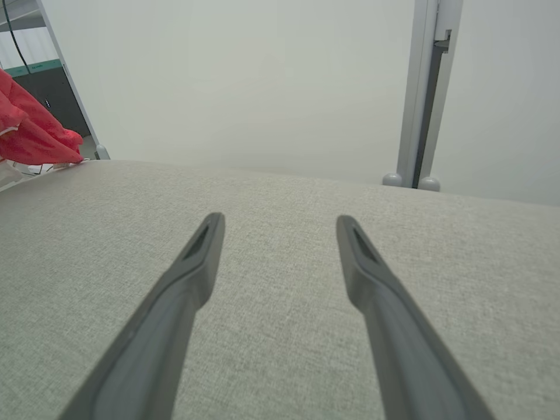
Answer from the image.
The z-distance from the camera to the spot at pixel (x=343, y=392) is 138mm.
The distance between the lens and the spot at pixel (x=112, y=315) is 192mm.
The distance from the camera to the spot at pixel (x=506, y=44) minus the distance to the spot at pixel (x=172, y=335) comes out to 346mm.
